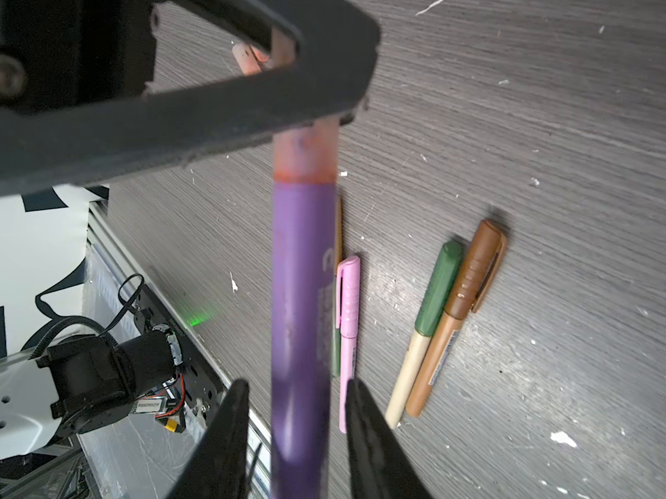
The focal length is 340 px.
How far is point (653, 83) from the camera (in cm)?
15.1
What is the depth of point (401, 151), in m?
0.232
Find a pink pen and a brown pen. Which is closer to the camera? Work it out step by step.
Pink pen: pixel (349, 268), depth ~ 24.9 cm
Brown pen: pixel (487, 250), depth ~ 19.1 cm
Compare the depths: 19.1 < 24.9
Closer: brown pen
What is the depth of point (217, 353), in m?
0.407
